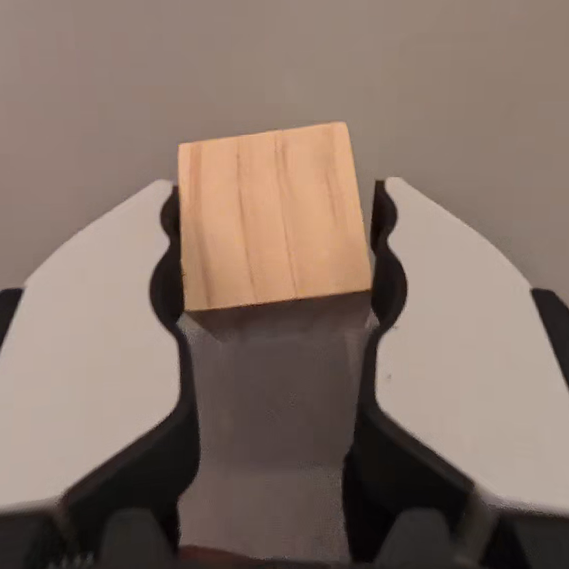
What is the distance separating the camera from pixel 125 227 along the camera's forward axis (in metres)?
0.11

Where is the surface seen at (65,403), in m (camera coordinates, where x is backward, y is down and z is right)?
(-0.074, 0.015, -0.029)

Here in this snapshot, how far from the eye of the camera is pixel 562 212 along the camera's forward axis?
20.0 cm

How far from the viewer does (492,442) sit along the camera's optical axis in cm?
7.0

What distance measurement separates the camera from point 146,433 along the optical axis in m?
0.07

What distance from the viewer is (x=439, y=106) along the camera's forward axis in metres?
0.21

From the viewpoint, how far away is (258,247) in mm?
113

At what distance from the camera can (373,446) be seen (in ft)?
0.25

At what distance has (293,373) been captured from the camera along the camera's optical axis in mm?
194

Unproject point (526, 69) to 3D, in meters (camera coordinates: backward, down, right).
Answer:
(-0.210, -0.086, 0.096)

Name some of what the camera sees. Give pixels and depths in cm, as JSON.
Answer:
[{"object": "light wooden cube", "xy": [273, 230], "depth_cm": 11.4}]
